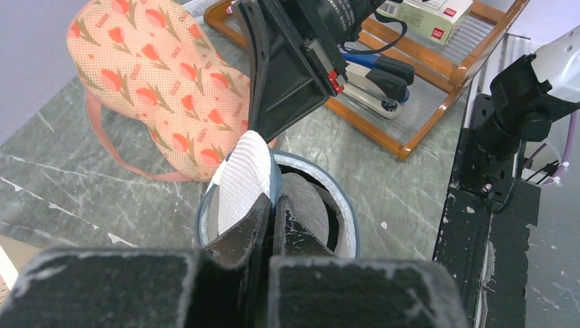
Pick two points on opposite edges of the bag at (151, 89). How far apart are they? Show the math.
Physical size ≈ 21.8 cm
Endpoints: (98, 137), (207, 39)
Size in the image = √((207 - 98)² + (137 - 39)²) = 147 px
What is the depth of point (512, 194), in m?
0.43
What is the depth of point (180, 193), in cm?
45.2
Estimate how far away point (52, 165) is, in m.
0.48
